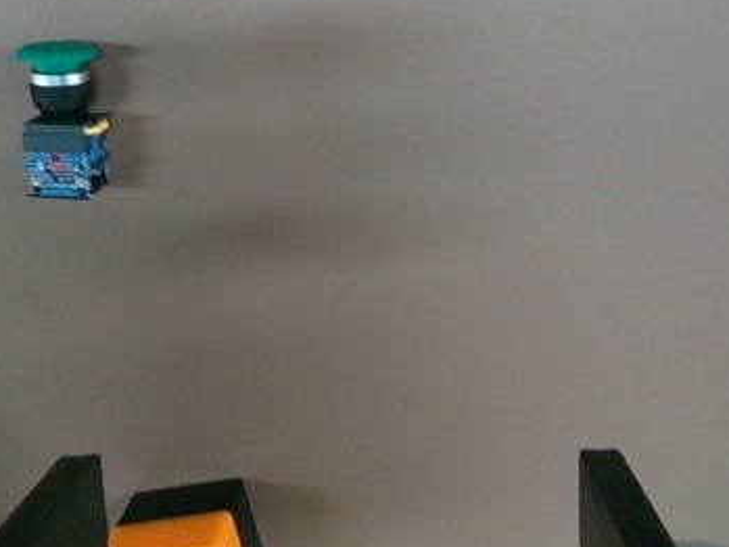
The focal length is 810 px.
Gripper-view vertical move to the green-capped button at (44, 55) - up
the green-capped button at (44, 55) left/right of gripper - left
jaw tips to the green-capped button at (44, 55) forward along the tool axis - 25 cm
